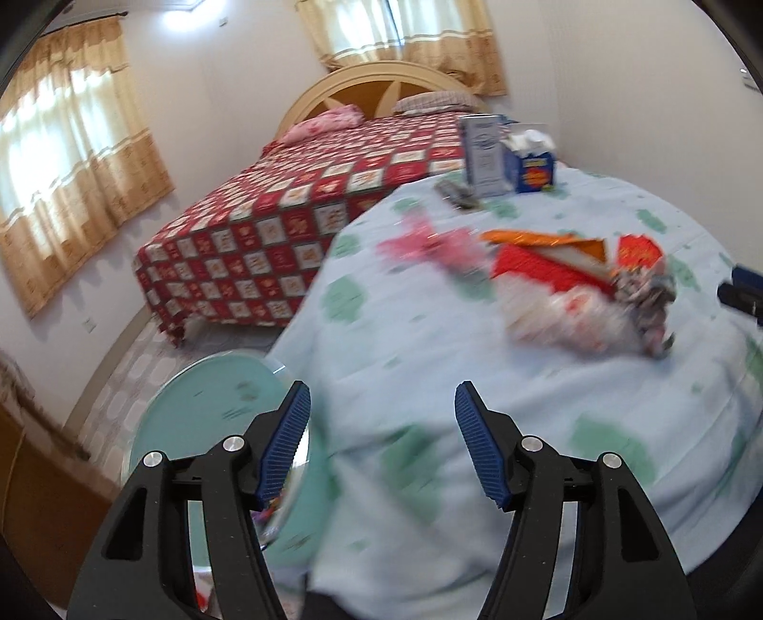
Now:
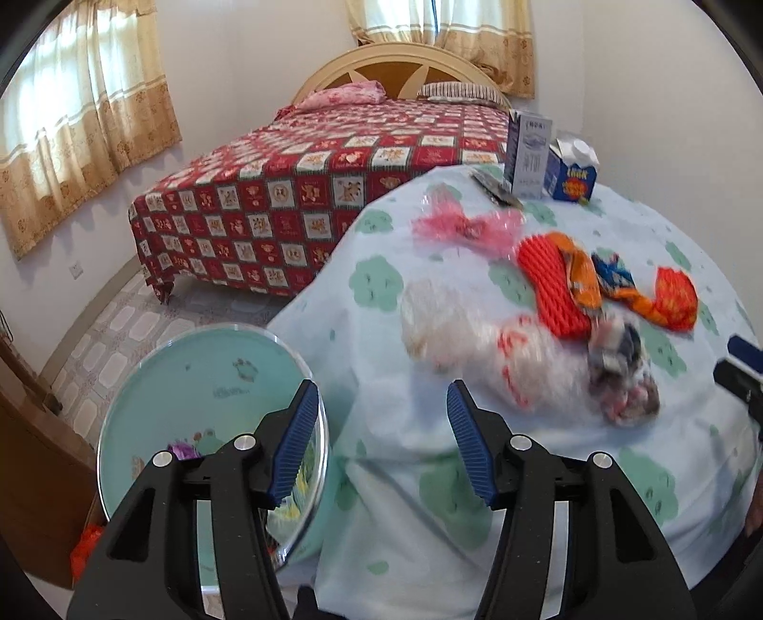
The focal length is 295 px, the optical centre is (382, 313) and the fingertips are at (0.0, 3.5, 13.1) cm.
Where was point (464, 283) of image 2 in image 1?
[421, 288]
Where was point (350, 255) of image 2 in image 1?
[324, 279]
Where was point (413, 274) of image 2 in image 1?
[378, 287]
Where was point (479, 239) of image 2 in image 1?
[436, 246]
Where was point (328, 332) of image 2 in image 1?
[311, 346]
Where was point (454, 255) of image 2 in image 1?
[414, 265]
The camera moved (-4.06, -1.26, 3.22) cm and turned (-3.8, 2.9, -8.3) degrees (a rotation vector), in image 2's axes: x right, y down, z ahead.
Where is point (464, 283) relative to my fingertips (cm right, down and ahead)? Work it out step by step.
Same point in image 1: (421, 288)
Lens distortion: small
Without the rotation = (421, 288) rotated by (3.8, -2.9, 8.3) degrees = (411, 273)
Parallax in x = 411 − 464 = -53 px
Pixels from centre = 411 − 382 = 29 px
Depth = (focal length × move right − pixels from centre × move ahead) ÷ parallax = (295 × (-4.06) − 29 × 3.22) ÷ (-53) = (-1197.7 − 93.38) ÷ (-53) = -1291.08 ÷ (-53) = 24.4 cm
Right of the camera ≈ 7.0 cm
Down from the camera ≈ -2.6 cm
Offset = (right, down, depth) − fingertips = (7.0, -2.6, 24.4) − (0.0, 3.5, 13.1) = (7.0, -6.1, 11.3) cm
Between the fingers? no
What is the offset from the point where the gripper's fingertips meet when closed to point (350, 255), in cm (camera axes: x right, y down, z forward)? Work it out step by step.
Same point in image 1: (324, 279)
Lens distortion: small
Without the rotation = (324, 279) rotated by (3.8, -2.9, 8.3) degrees = (315, 249)
Parallax in x = 315 − 350 = -35 px
Pixels from centre = 315 − 382 = -67 px
Depth = (focal length × move right − pixels from centre × move ahead) ÷ parallax = (295 × (-4.06) − (-67) × 3.22) ÷ (-35) = (-1197.7 − (-215.74)) ÷ (-35) = -981.96 ÷ (-35) = 28.1 cm
Right of the camera = (x − centre x) × depth ÷ focal length = (350 − 382) × 28.1 ÷ 295 = -3.0 cm
Down from the camera = (y − centre y) × depth ÷ focal length = (255 − 313) × 28.1 ÷ 295 = -5.5 cm
Offset = (right, down, depth) − fingertips = (-3.0, -5.5, 28.1) − (0.0, 3.5, 13.1) = (-3.0, -9.0, 15.0) cm
Between the fingers? no
